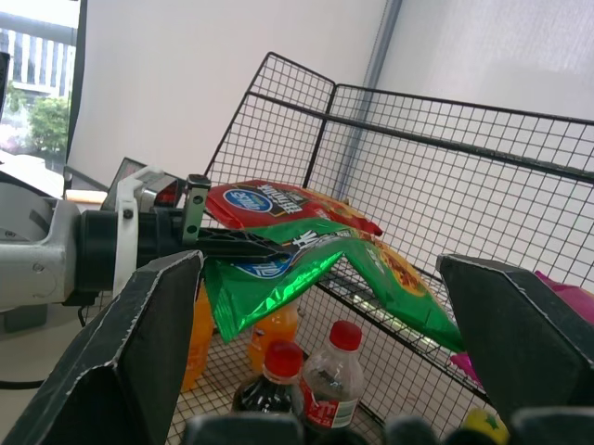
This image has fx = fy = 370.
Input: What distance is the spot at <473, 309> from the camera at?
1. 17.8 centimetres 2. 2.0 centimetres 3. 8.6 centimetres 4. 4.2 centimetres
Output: 3. 8.6 centimetres
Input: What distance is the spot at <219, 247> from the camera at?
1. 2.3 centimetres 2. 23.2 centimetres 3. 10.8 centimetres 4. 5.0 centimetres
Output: 2. 23.2 centimetres
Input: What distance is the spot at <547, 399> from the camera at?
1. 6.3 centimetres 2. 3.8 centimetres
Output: 1. 6.3 centimetres
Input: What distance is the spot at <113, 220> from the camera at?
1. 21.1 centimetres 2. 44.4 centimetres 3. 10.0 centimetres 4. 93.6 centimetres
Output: 1. 21.1 centimetres
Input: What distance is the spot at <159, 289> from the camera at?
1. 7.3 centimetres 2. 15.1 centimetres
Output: 1. 7.3 centimetres
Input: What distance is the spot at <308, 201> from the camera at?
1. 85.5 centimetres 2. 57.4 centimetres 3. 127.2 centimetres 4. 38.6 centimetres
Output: 4. 38.6 centimetres
